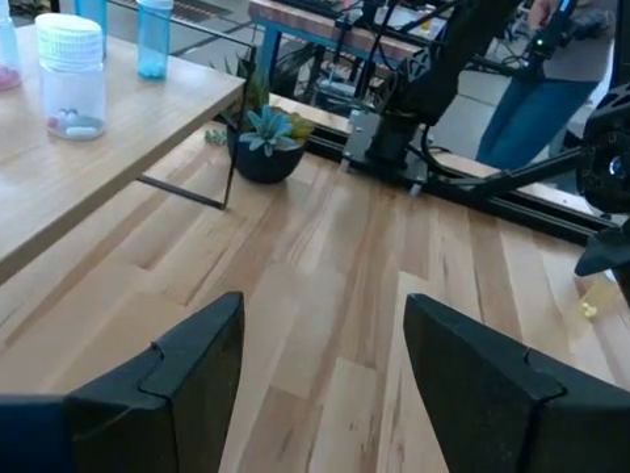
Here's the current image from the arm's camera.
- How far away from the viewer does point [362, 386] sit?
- Roughly 34.2 cm.
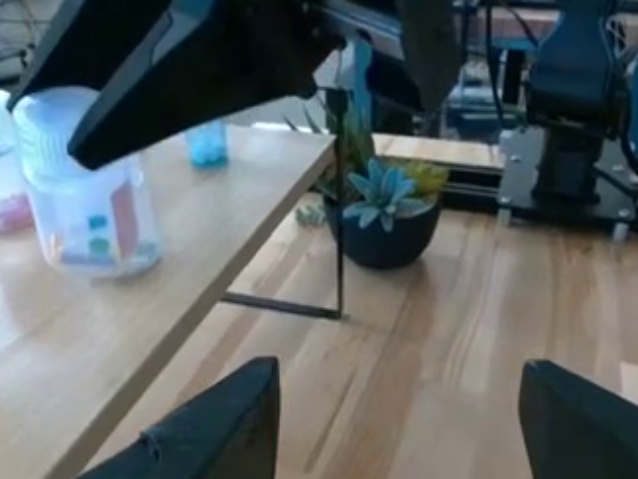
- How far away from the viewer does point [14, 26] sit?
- Roughly 457.6 cm.
